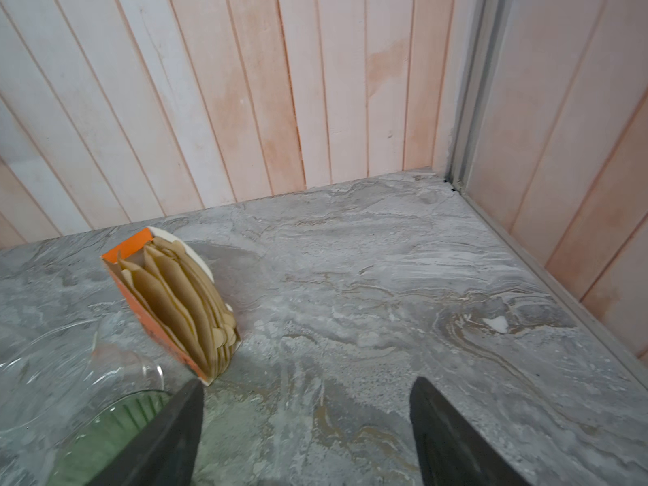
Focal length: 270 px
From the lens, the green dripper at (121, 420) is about 18.7 cm away.
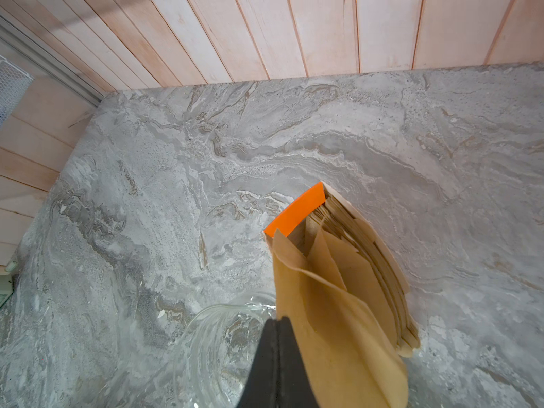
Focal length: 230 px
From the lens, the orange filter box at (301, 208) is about 16.1 cm away.
